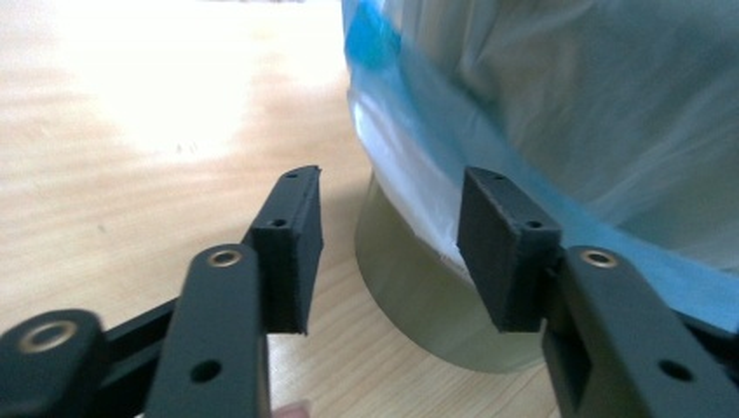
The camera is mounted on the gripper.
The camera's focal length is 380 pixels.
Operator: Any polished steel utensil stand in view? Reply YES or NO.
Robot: NO
